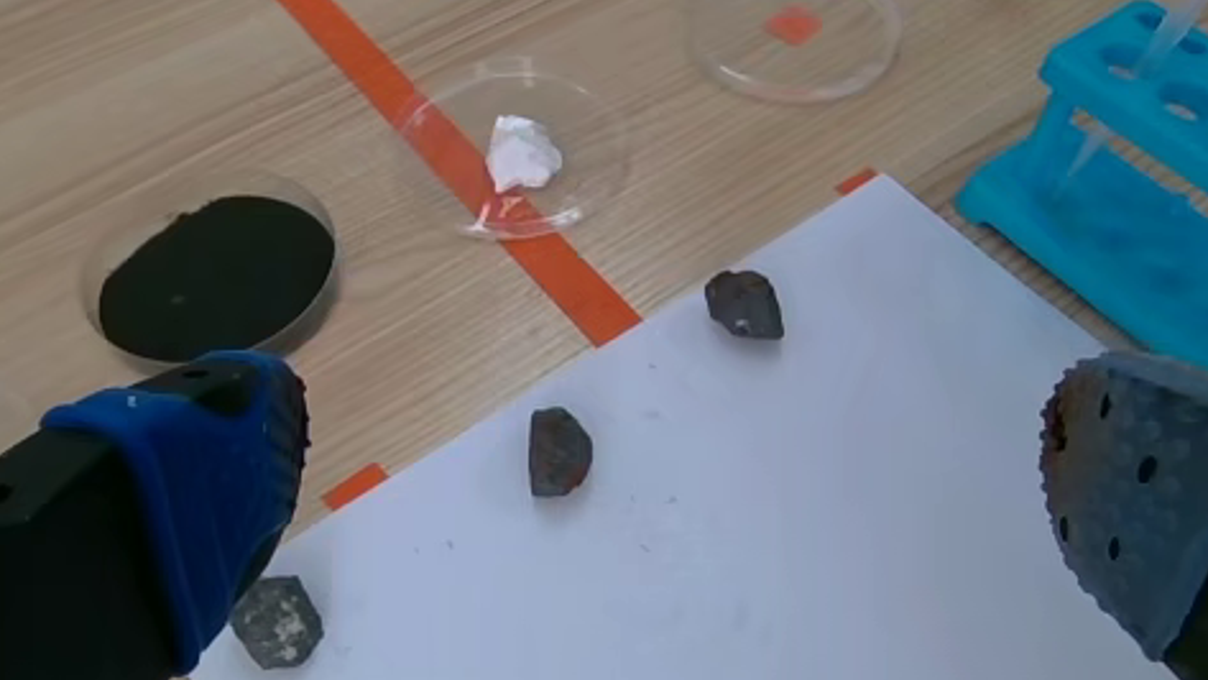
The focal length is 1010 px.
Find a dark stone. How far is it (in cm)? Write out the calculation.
Location: (563, 451)
Endpoints: (560, 407), (560, 494)
Apparent size = 494 - 407 = 87 px
True size ≈ 2.6 cm
Distance from the camera = focal length · true size / apparent size = 1010 · 2.6 / 87 = 30.2 cm
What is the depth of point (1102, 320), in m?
0.342
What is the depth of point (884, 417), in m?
0.322
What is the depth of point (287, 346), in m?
0.339
